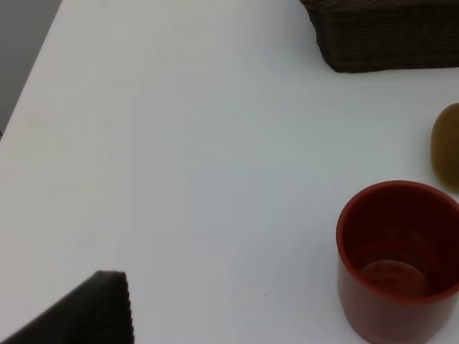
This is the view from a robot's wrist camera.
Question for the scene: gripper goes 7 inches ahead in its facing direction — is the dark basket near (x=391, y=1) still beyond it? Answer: yes
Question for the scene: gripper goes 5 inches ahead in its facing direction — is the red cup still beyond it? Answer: yes
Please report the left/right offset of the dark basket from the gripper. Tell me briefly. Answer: 3.2 inches right, approximately.
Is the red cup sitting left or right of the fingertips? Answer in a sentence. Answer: I'm going with right.
